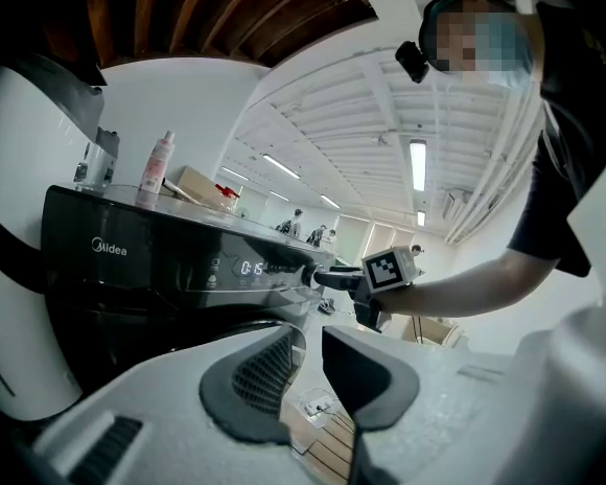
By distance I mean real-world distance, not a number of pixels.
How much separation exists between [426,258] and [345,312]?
10.384 feet

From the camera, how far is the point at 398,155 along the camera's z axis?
1.929m

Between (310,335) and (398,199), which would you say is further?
(398,199)

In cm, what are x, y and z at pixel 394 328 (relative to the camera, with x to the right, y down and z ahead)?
(179.2, 169.2, 257.0)

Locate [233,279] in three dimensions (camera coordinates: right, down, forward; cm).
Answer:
(-10.8, 5.7, 23.1)

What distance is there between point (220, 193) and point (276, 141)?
297.3 cm

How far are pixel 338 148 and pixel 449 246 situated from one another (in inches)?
165.56

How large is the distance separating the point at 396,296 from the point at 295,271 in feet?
0.684

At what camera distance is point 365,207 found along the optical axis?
15.804 feet

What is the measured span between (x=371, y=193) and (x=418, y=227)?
6.051 ft

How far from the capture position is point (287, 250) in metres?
0.310

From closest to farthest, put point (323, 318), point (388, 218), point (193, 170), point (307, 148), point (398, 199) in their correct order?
point (193, 170) < point (323, 318) < point (307, 148) < point (398, 199) < point (388, 218)

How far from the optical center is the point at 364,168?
3123mm

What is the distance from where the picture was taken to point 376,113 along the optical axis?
1589 millimetres

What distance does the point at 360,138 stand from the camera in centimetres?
222.5

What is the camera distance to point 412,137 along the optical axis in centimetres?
156.3

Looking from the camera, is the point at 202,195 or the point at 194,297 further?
the point at 202,195

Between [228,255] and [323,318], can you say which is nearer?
[228,255]

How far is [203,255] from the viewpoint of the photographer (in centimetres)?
19.1

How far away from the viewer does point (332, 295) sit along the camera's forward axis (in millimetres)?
2884

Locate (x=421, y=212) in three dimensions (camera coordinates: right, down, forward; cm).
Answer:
(289.1, -76.3, 327.5)

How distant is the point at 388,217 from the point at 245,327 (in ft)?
16.709

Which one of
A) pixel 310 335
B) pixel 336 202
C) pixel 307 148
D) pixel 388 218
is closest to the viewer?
pixel 310 335
